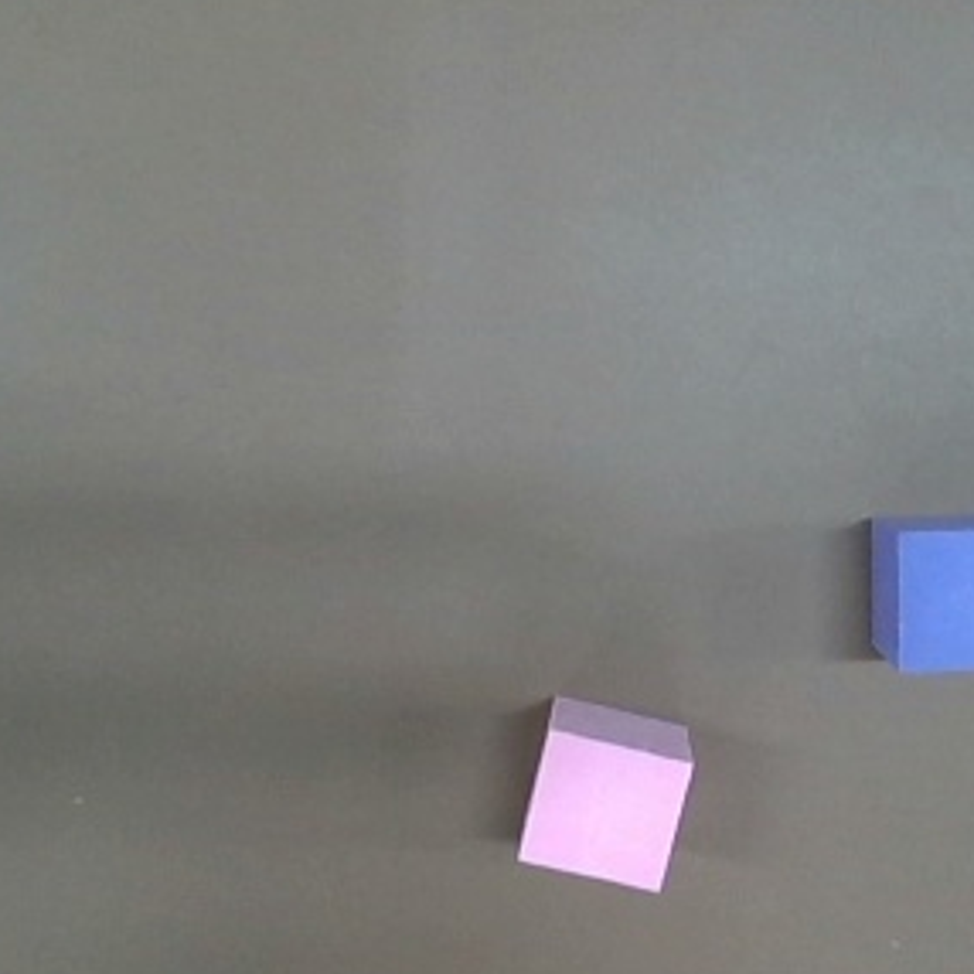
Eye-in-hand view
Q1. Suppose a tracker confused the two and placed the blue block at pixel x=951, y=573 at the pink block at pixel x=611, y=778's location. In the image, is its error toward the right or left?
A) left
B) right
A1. A)

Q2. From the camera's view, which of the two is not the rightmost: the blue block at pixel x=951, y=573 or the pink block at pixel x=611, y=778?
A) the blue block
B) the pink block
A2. B)

